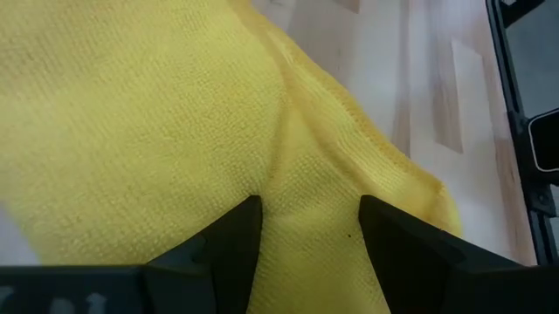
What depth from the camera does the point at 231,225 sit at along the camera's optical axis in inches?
3.08

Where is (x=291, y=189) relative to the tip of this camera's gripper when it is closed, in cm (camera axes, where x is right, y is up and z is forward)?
(-0.7, 0.8, -0.2)

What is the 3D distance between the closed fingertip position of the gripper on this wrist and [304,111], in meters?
0.041

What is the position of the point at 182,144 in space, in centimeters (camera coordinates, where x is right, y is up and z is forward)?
(-3.5, 0.6, 9.8)

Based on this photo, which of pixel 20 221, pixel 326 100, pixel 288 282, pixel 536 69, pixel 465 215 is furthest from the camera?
pixel 536 69

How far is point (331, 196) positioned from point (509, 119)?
0.535ft

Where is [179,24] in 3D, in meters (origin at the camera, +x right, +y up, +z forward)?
(-0.040, 0.053, 0.110)

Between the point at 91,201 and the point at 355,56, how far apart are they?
0.452 ft

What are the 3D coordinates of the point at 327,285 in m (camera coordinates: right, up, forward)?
(0.017, -0.046, 0.104)

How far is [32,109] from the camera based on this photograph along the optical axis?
0.276 ft

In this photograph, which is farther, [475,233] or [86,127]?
[475,233]

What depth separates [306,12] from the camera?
14.9 cm

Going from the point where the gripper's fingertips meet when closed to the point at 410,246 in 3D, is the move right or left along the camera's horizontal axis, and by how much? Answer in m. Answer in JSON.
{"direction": "right", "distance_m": 0.022}

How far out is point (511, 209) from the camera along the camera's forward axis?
15.9 centimetres

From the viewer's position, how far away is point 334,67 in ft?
0.474

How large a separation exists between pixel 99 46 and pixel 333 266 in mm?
114

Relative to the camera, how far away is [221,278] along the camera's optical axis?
62mm

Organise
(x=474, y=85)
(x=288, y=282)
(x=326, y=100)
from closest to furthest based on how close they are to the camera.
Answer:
(x=288, y=282)
(x=326, y=100)
(x=474, y=85)

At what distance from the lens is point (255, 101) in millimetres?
113

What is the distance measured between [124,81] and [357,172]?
3.65 inches

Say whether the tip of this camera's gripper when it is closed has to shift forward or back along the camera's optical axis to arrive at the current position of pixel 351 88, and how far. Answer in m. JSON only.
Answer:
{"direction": "forward", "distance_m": 0.034}

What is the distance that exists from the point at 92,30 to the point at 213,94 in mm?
46

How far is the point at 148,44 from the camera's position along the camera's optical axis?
0.338 ft

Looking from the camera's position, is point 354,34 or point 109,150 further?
point 354,34

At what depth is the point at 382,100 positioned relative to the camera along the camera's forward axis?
0.150m

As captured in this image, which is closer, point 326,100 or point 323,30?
point 326,100

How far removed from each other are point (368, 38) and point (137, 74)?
0.125m
